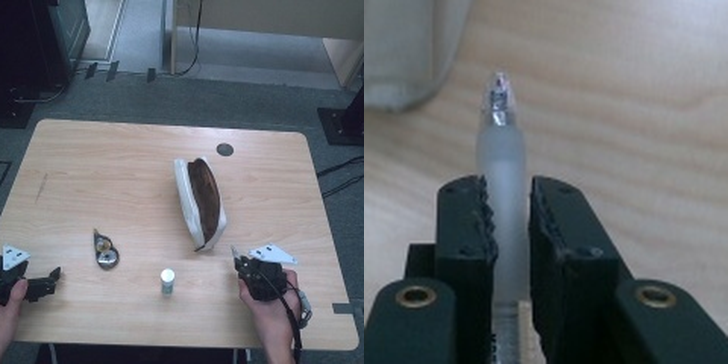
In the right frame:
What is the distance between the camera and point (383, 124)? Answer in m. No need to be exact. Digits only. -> 0.17
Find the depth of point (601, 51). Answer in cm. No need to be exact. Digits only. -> 19
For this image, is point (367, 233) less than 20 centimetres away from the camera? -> yep
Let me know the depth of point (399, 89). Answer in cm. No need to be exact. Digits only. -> 16
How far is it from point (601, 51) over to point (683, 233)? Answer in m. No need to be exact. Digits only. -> 0.08
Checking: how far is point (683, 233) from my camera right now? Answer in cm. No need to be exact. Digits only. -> 16
